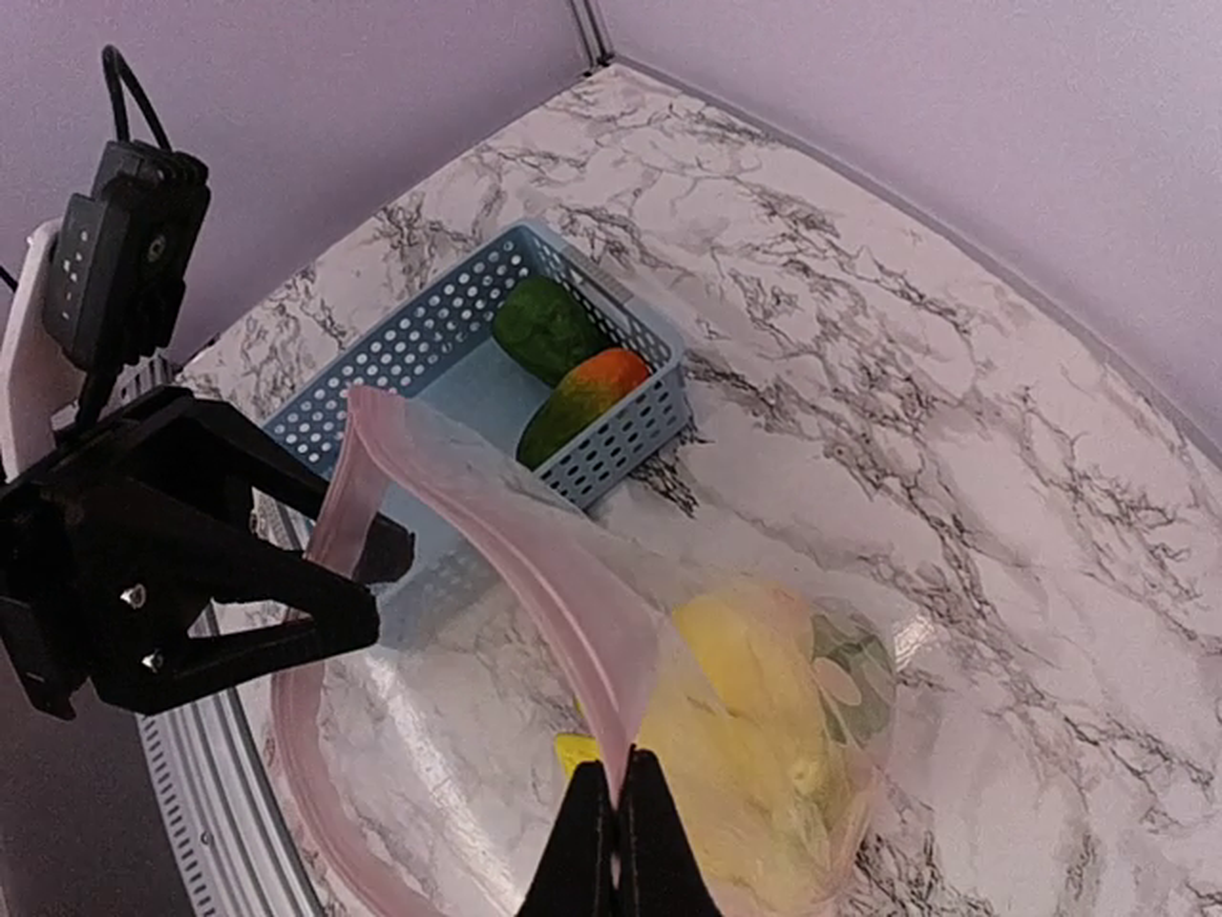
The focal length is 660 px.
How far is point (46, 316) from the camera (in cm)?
12.4
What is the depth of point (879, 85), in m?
0.46
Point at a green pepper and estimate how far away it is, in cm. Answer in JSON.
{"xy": [545, 325], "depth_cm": 47.4}
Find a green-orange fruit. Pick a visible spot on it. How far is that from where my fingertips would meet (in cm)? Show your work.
Where the fingertips would meet: pixel (602, 786), depth ≈ 9.4 cm
Green-orange fruit: pixel (583, 392), depth ≈ 43.7 cm
Forward = object depth - fingertip depth = 43.7 - 9.4 = 34.3 cm
Right of the fingertips ≈ -0.9 cm
Down from the fingertips ≈ -9.2 cm
Total distance = √(forward² + right² + down²) = √(34.3² + (-0.9)² + (-9.2)²) = 35.5 cm
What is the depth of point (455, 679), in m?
0.43
